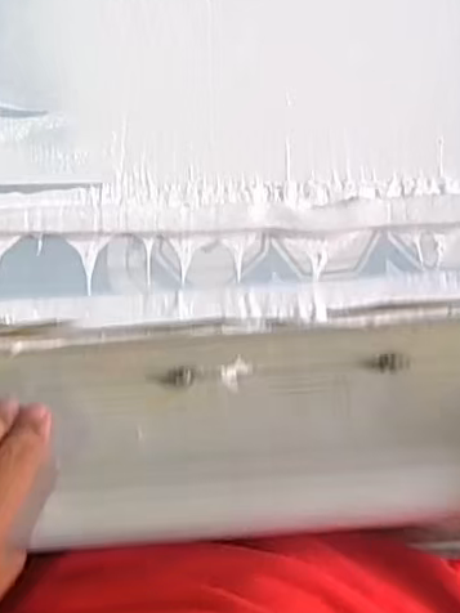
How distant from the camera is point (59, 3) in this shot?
387mm

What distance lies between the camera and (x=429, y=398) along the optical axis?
1.216ft

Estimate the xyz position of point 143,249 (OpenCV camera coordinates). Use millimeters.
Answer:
(-46, -31, 410)

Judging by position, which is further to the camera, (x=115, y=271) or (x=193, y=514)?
(x=115, y=271)

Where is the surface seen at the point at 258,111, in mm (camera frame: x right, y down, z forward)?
(15, -102, 403)

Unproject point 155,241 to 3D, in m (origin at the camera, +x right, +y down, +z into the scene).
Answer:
(-0.039, -0.035, 0.410)

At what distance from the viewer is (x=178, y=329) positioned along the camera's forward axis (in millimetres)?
392

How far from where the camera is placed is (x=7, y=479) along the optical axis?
1.058 feet

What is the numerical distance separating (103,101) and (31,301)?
111 mm

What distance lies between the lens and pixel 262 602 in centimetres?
33.5

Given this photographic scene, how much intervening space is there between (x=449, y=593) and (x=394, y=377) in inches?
4.31

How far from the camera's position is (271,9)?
0.40 metres

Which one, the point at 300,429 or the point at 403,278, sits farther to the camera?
the point at 403,278

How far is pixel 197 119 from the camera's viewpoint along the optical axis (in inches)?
15.84

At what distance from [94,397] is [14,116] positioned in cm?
15.0

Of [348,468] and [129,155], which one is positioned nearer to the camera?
[348,468]

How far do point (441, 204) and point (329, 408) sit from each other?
125 mm

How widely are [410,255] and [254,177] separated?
0.09m

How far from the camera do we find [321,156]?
405 millimetres

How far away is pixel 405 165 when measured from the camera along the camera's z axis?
409 millimetres

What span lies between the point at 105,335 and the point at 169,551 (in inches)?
4.17
